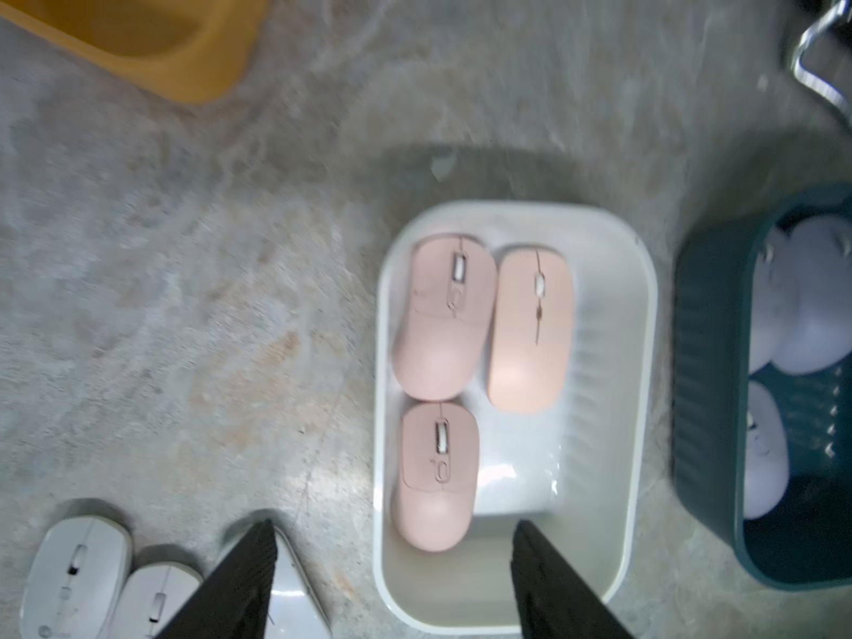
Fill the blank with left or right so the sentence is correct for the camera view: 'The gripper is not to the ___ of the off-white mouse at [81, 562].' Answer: left
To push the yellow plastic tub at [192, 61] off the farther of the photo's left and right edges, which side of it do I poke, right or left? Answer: left
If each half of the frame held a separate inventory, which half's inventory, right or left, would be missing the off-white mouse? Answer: right
